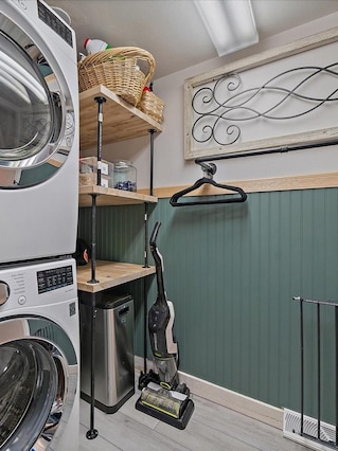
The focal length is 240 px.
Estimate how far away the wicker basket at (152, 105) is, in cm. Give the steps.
Edge pixels: (138, 103), (163, 121)
Actual size ≈ 19.1 cm
Size in the image = √((163 − 138)² + (121 − 103)²) = 31 px
Distance from the camera = focal length × actual size ÷ size in the image = 240 × 19.1 ÷ 31 = 147.9 cm
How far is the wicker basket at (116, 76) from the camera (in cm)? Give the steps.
Edge pixels: (78, 72), (154, 72)
Actual size ≈ 36.9 cm
Size in the image = 154 − 78 = 76 px
Distance from the camera = focal length × actual size ÷ size in the image = 240 × 36.9 ÷ 76 = 116.5 cm
